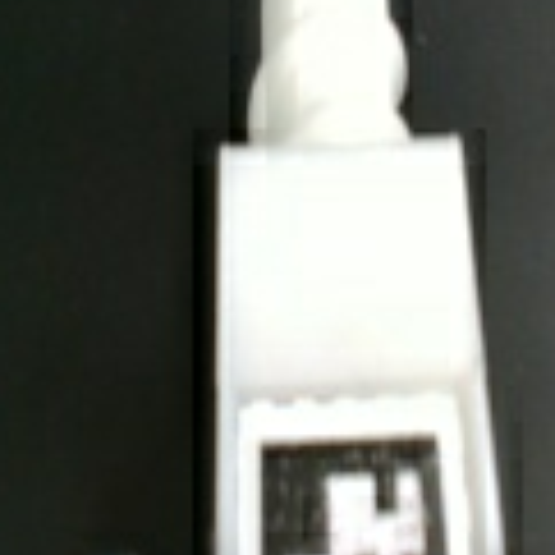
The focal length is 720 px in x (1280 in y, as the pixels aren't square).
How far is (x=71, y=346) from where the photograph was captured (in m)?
0.119

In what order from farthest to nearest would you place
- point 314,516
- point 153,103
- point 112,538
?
1. point 153,103
2. point 112,538
3. point 314,516

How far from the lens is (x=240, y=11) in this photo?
0.137 meters

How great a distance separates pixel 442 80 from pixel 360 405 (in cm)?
7.0

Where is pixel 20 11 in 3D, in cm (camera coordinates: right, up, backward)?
(-4.8, 2.8, -13.8)

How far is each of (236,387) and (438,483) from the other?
0.067ft

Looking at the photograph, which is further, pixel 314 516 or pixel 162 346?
pixel 162 346

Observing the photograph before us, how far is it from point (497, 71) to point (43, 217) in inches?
3.25

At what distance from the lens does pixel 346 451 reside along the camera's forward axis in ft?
0.232

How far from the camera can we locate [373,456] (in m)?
0.071

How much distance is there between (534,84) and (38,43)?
9.2 cm

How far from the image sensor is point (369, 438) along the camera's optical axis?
0.071 metres

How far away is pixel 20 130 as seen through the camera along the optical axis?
0.429 feet

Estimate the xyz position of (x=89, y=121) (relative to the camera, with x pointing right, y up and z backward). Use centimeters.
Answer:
(-3.4, 1.6, -13.1)

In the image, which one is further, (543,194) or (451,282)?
(543,194)

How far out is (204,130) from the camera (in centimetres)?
13.0

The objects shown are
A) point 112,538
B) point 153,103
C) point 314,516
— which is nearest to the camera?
point 314,516

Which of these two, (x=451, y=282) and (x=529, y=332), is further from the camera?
(x=529, y=332)

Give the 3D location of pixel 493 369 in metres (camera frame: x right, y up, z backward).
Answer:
(0.035, -0.008, -0.116)

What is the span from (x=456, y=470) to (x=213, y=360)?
5.5 cm

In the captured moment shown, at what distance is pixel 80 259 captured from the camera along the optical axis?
123mm

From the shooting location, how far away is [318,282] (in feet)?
0.249

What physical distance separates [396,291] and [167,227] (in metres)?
0.059
